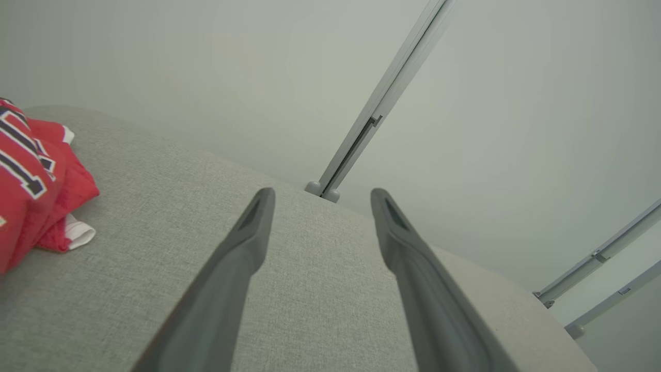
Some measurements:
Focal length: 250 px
Need the closer of pixel <190, 191> and pixel <225, 79> to the camera.
a) pixel <225, 79>
b) pixel <190, 191>
b

How far off is pixel <362, 336> from whoever took this picture?
a) 10.1 inches
b) 6.8 inches
a

how far is pixel <187, 50> from pixel <362, 336> in real life
a) 73.8 inches
b) 44.5 inches
c) 26.9 inches
c

Distance of pixel <225, 79> relative to pixel <500, 24>?
a) 26.9 inches
b) 44.3 inches
c) 120.2 inches
d) 72.9 inches
a

What's the distance from my viewpoint to pixel <209, 294>?
a) 2.5 inches
b) 4.5 inches
a

